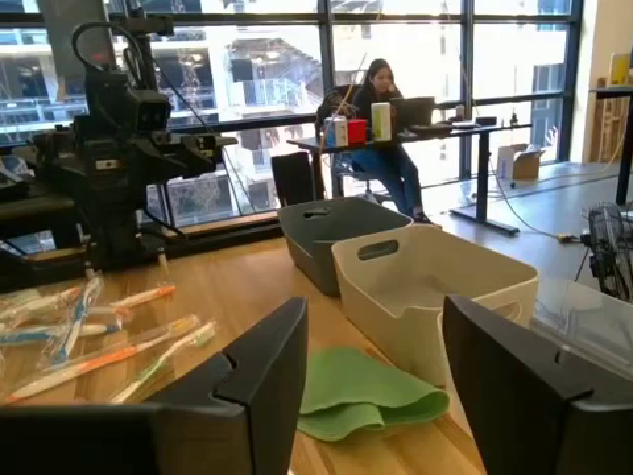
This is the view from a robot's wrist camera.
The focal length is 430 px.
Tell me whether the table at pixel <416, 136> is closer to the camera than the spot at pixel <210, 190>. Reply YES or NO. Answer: YES
